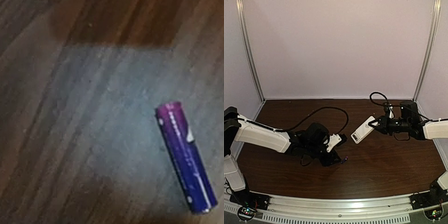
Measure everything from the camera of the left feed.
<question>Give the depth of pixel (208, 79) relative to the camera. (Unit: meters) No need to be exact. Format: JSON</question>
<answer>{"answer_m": 0.15}</answer>
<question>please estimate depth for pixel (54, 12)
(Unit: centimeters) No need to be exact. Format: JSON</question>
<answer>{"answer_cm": 16}</answer>
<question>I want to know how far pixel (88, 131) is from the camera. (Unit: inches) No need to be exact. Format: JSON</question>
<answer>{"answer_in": 6}</answer>
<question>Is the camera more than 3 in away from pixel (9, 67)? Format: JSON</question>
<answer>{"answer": true}</answer>
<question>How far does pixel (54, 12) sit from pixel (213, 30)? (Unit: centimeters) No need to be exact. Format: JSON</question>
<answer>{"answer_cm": 7}</answer>
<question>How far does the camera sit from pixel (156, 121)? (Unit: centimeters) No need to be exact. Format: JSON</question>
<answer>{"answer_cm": 15}</answer>
